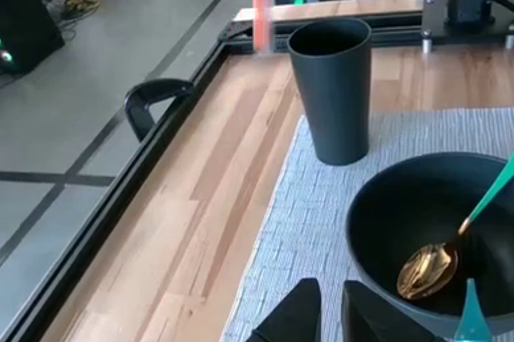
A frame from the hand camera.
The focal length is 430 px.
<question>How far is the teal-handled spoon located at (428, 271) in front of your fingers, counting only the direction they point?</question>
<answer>about 21 cm</answer>
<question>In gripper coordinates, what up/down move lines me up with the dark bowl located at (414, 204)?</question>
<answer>down 5 cm</answer>
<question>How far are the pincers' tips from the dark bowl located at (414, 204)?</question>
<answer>about 27 cm</answer>
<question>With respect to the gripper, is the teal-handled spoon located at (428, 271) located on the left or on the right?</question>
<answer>right</answer>
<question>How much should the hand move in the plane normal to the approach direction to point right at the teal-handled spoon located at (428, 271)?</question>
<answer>right 9 cm and down 9 cm</answer>
